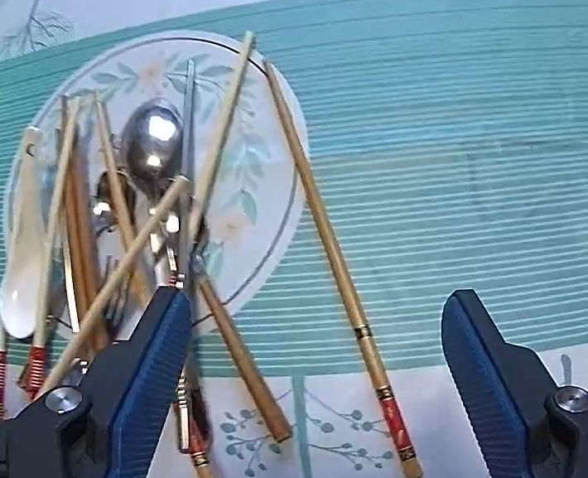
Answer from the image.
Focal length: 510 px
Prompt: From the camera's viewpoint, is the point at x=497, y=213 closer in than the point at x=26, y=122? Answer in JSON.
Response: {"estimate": true}

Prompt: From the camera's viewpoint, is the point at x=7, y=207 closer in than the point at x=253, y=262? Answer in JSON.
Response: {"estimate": false}

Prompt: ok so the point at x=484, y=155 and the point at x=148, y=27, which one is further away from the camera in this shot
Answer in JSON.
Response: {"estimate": "point at x=148, y=27"}

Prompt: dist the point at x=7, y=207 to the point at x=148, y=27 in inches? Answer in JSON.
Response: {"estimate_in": 6.1}

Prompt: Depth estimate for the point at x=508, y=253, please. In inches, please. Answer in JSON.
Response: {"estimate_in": 9.2}

